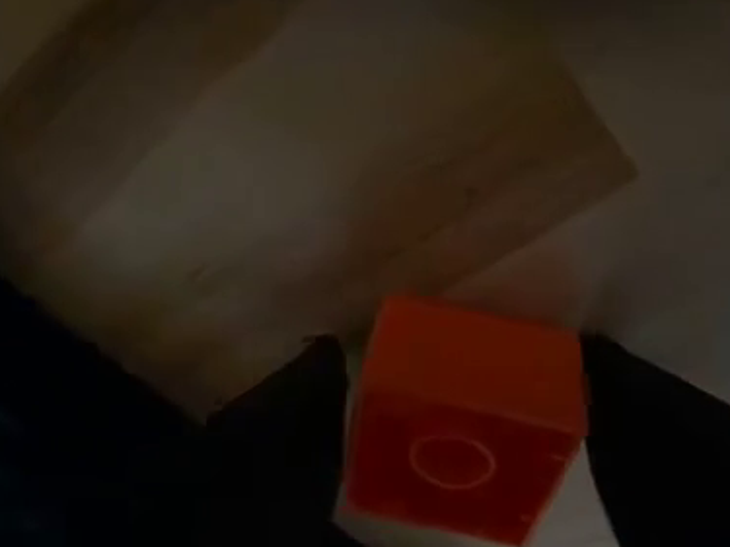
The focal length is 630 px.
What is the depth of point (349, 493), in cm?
10.3
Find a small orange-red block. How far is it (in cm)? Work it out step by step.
Location: (464, 417)
Endpoints: (354, 397), (579, 445)
Size in the image = √((579 - 354)² + (445 - 397)²) = 230 px
Physical size ≈ 3.2 cm
Depth = focal length · physical size / size in the image = 630 · 3.2 / 230 = 8.8 cm
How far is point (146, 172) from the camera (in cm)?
9.6
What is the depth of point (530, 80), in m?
0.078
